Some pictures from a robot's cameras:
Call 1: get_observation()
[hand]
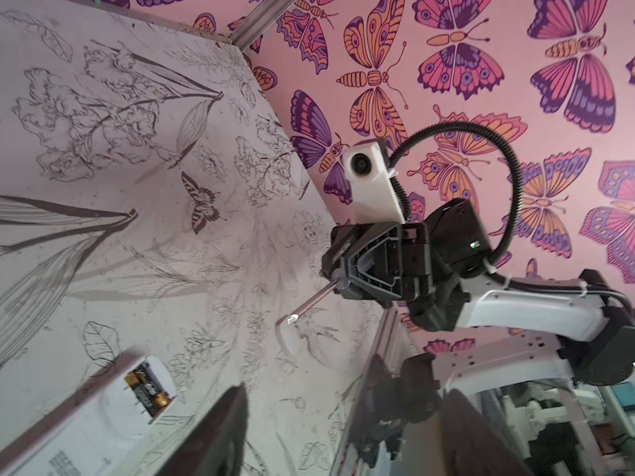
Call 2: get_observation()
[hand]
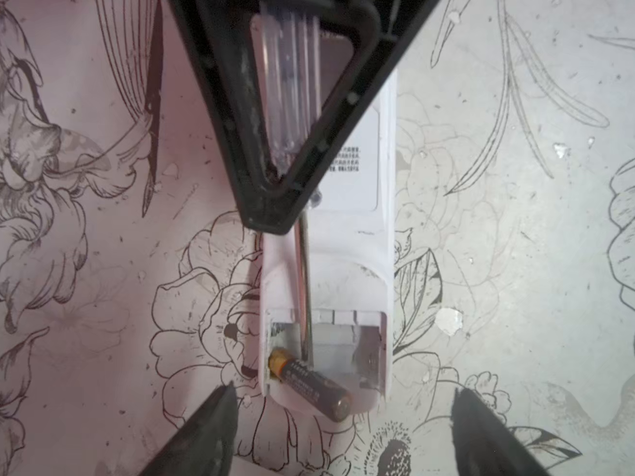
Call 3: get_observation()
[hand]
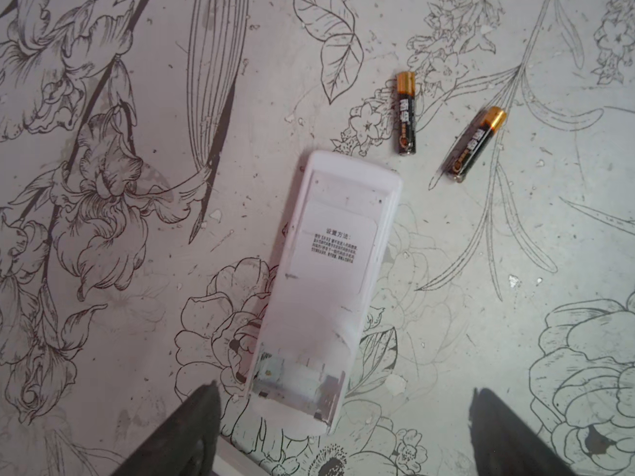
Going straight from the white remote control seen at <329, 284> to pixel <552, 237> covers 129 millimeters.
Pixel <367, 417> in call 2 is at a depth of 151 millimeters.
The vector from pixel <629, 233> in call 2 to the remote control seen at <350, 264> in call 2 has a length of 127 millimeters.
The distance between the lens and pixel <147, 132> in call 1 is 467 millimeters.
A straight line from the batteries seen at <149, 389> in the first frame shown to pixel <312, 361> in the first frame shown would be 273 millimeters long.
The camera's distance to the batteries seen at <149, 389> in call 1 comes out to 334 millimeters.
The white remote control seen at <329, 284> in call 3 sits 182 millimeters from the camera.
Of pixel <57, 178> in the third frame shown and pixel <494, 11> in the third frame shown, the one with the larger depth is pixel <57, 178> in the third frame shown.
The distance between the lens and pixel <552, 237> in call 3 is 176 millimeters.
